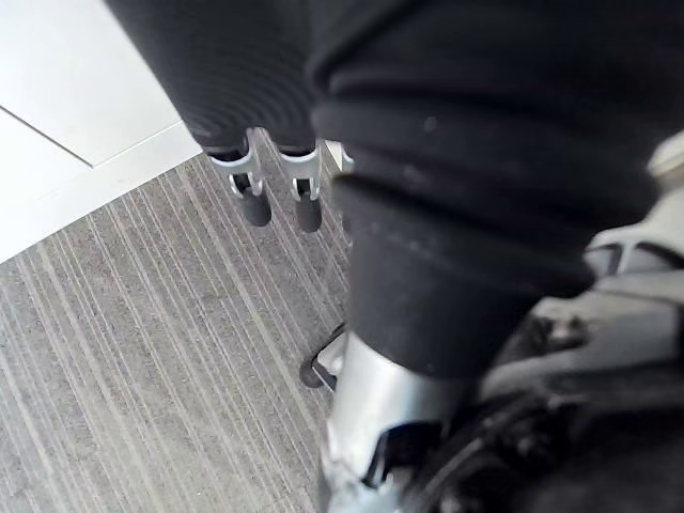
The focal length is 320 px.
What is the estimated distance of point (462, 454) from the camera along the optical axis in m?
0.080

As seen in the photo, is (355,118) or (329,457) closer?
(355,118)

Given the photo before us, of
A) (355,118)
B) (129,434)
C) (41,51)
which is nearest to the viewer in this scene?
(355,118)

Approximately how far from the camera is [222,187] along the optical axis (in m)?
0.639

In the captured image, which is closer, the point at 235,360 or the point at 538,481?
the point at 538,481

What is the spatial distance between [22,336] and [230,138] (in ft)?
2.594

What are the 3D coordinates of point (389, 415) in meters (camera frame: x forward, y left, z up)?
(0.070, -0.008, -0.033)

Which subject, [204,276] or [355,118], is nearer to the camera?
[355,118]

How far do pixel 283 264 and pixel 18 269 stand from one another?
522mm

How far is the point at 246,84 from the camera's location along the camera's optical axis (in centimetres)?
8.4

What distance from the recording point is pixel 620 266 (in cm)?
9.2

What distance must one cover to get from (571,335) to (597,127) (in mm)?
63

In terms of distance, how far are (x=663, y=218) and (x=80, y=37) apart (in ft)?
1.735

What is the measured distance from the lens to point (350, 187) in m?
0.064

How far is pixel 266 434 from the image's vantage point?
582 mm

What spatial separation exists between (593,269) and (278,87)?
8.3 cm

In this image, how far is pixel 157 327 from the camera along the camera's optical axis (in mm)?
608

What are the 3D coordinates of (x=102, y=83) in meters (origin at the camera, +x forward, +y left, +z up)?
(0.422, 0.328, 0.233)

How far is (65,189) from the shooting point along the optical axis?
560 millimetres

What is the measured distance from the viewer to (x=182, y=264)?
24.50 inches

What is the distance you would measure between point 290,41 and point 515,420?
0.335 ft

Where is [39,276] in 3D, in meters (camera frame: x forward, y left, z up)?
(0.622, 0.609, -0.028)

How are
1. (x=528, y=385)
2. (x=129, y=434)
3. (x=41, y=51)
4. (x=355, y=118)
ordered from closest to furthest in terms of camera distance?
(x=355, y=118)
(x=528, y=385)
(x=41, y=51)
(x=129, y=434)
